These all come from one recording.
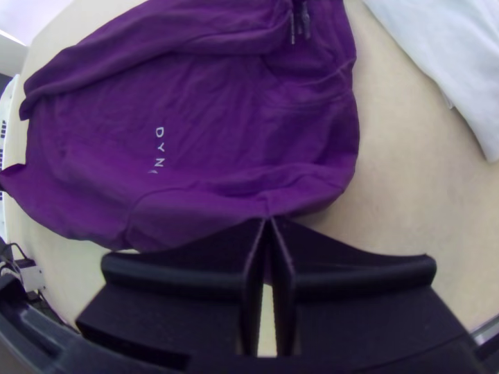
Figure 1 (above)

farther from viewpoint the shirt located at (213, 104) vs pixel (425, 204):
the shirt located at (213, 104)
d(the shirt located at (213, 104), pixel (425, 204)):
21 cm
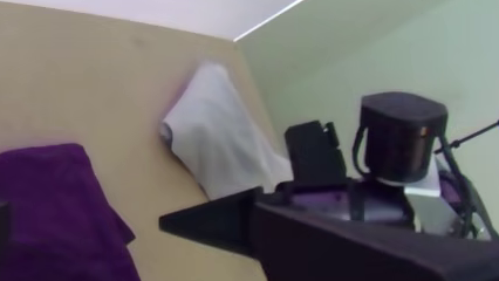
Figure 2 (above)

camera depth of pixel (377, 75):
196 cm
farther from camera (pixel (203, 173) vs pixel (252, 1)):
pixel (252, 1)
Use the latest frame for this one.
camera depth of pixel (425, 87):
184 cm
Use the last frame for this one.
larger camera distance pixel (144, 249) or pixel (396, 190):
pixel (144, 249)
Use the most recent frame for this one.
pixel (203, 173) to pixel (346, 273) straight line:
49 cm
